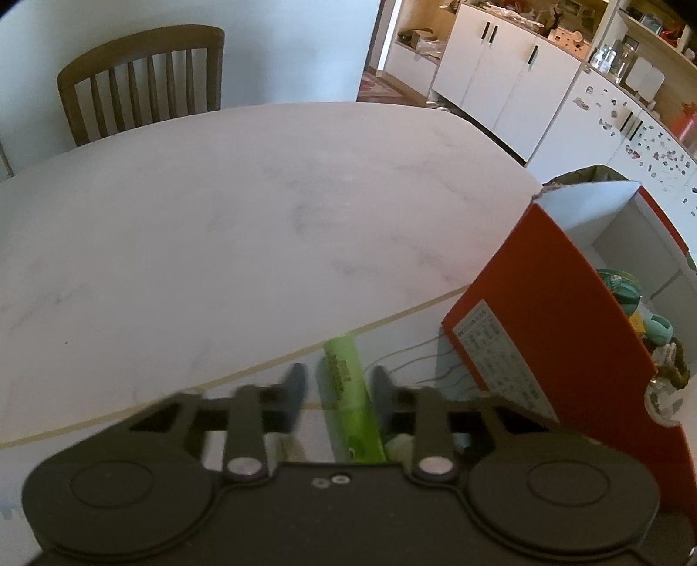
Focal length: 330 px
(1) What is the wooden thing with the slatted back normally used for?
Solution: Sitting on
(2) Determine whether the red box seen at <545, 314> is located at a distance greater than 3 inches from the camera.
Solution: Yes
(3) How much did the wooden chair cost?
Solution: The photo can't tell me what the chair cost.
(4) what is distance of the green tube seen at <349, 396> to the camera
Measure in inches. Tell me briefly.
Solution: It's roughly 6.1 inches from the lens.
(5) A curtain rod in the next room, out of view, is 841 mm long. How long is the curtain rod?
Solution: 841 mm
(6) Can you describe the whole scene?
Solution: A large pale table with a marbled look fills most of the view, with a slim green item and an open orange-red box near the gripper. A wooden chair stands at the far side of the table. White cabinets and cluttered shelves are in the background on the right.
